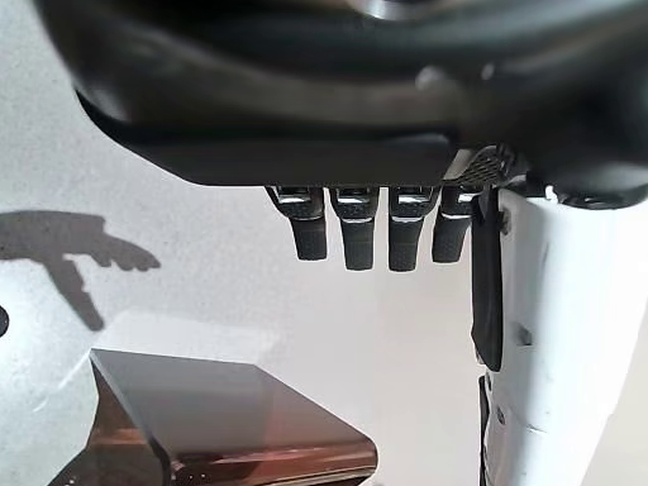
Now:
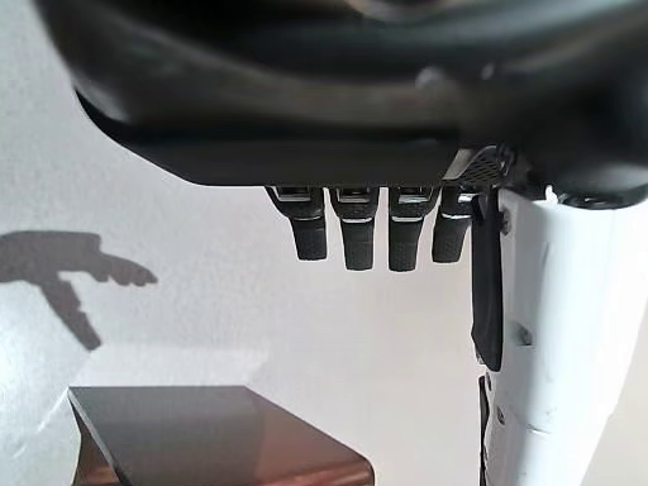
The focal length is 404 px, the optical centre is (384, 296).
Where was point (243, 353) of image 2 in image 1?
[256, 333]
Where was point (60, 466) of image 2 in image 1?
[77, 423]
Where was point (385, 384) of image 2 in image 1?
[390, 377]
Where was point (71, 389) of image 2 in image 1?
[93, 350]
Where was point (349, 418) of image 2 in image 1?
[353, 407]
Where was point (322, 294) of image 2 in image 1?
[336, 283]
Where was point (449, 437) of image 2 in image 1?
[450, 436]
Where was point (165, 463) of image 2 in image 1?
[181, 423]
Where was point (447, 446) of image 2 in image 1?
[446, 445]
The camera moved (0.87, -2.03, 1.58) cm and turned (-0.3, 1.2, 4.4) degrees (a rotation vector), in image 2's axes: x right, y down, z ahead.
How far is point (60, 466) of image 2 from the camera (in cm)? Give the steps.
Match in image 1: (77, 423)
Lens distortion: small
Without the rotation = (77, 423) rotated by (0.3, -1.2, -4.4) degrees = (75, 447)
Shift in y = 447 - 466 = -19 px
Pixels from centre = 447 - 296 = 151 px
Depth = (focal length × move down - pixels from centre × move ahead) / shift = (404 × (-2.03) - 151 × 1.58) / (-19) = (-820.12 - 238.58) / (-19) = -1058.7 / (-19) = 55.7 cm
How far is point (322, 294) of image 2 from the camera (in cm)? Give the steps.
Match in image 1: (336, 283)
Lens distortion: small
Without the rotation = (336, 283) rotated by (0.3, -1.2, -4.4) degrees = (326, 285)
Shift in y = 285 - 294 = -9 px, too small to triangulate
Depth ≈ 92.0 cm
